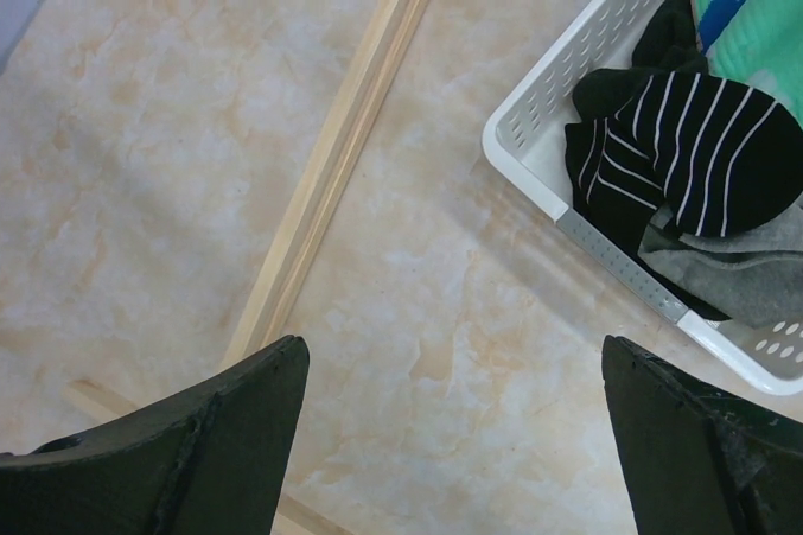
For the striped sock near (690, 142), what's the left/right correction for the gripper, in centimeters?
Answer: Right: 12cm
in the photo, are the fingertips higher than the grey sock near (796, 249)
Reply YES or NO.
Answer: NO
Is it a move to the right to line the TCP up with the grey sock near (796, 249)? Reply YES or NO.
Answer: YES
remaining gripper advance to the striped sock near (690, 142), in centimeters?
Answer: Roughly 14cm
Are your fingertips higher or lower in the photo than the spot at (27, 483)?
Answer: Higher
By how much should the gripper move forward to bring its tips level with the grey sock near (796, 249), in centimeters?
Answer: Roughly 9cm
